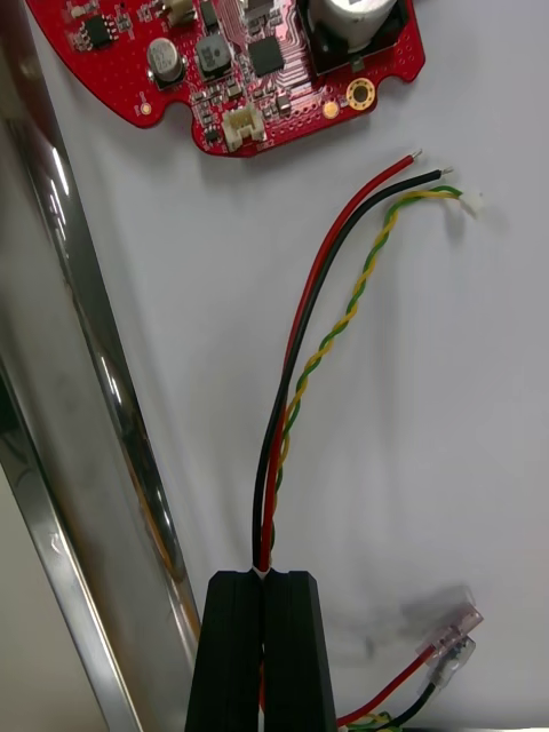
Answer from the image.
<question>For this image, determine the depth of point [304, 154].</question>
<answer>10.6 cm</answer>
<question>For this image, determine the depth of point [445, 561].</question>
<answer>13.1 cm</answer>
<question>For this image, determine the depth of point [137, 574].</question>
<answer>13.0 cm</answer>
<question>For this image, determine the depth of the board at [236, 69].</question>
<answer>9.3 cm</answer>
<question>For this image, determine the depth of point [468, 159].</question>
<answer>10.1 cm</answer>
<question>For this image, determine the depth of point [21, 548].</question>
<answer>15.7 cm</answer>
